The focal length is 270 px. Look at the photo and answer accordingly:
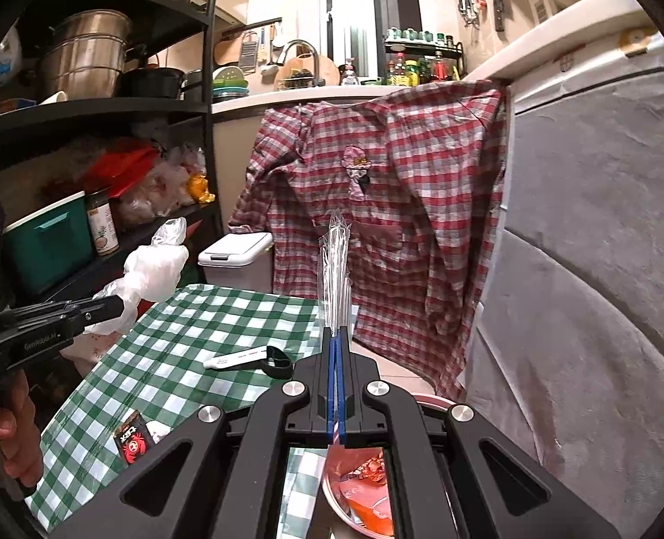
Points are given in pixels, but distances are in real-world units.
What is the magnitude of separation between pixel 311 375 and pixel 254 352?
14.10 inches

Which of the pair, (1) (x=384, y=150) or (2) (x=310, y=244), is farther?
(2) (x=310, y=244)

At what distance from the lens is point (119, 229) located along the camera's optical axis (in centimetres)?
60.1

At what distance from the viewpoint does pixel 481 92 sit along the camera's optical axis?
0.375 m

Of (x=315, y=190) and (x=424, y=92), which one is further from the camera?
(x=315, y=190)

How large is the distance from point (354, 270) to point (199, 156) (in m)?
0.681

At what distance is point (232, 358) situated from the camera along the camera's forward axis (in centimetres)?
41.0

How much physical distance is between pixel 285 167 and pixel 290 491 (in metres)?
0.806

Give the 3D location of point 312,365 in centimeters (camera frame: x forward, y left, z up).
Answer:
(9.6, 0.7, -3.6)

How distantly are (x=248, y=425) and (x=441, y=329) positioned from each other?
601 millimetres

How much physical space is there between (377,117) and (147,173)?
714mm

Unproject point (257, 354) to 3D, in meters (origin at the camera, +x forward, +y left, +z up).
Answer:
(0.409, 0.120, -0.137)

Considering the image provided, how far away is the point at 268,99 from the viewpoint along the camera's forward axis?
2.435 ft

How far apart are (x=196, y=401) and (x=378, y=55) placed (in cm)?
165.3

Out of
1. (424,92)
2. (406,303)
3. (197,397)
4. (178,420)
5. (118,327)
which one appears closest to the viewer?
(118,327)

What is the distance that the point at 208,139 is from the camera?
80.9 cm

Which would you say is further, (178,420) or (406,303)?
(406,303)

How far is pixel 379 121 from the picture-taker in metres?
0.608

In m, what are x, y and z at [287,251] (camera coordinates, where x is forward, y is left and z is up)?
(0.924, 0.154, 0.064)

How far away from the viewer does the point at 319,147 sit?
0.749 m

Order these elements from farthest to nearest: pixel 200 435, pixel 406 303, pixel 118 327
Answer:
pixel 406 303 → pixel 118 327 → pixel 200 435

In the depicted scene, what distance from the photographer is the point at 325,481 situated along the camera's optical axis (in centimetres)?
26.0

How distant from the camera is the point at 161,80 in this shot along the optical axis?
56.5 cm
